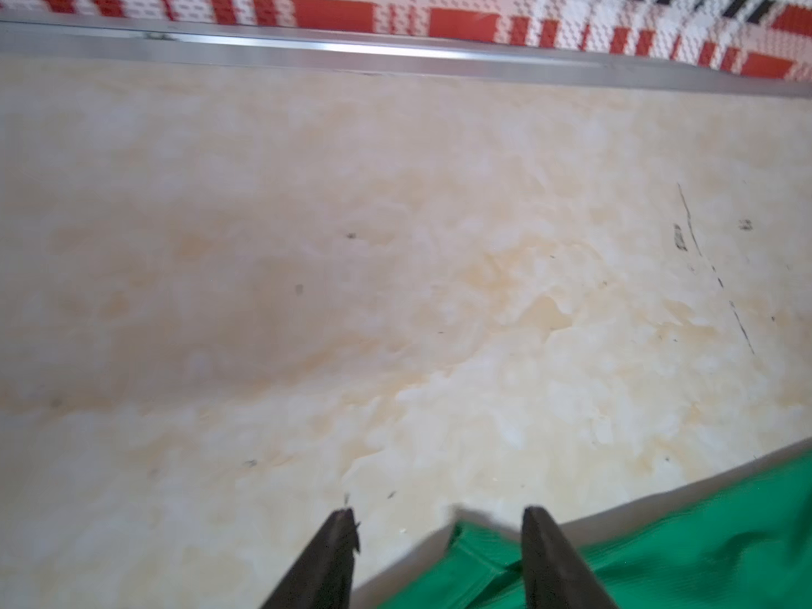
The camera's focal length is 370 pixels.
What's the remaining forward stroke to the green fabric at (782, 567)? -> approximately 83mm
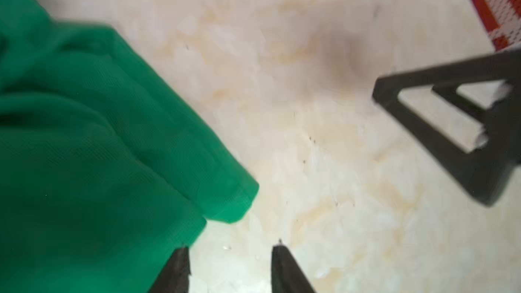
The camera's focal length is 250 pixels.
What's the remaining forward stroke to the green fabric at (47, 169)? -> approximately 71mm
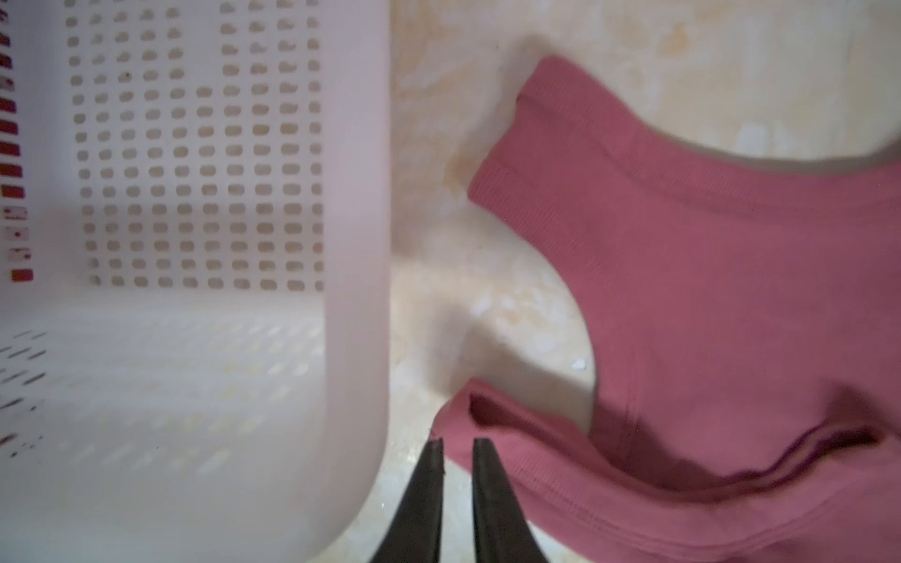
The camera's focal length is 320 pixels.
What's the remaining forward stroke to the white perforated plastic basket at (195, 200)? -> approximately 114mm
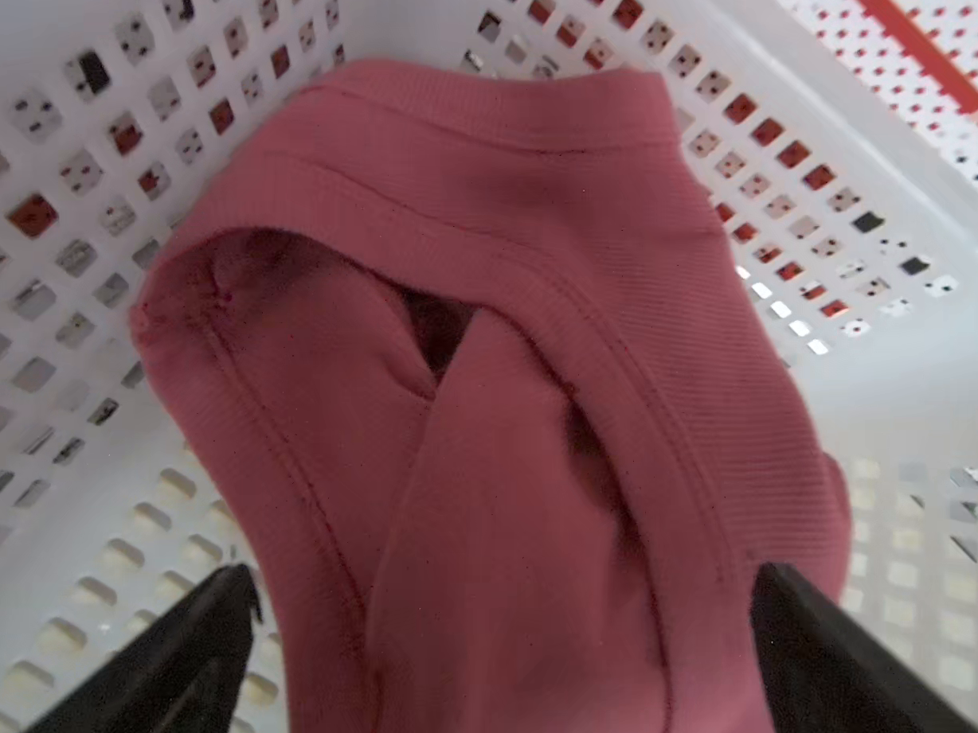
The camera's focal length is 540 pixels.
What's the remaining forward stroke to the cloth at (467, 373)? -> approximately 37mm
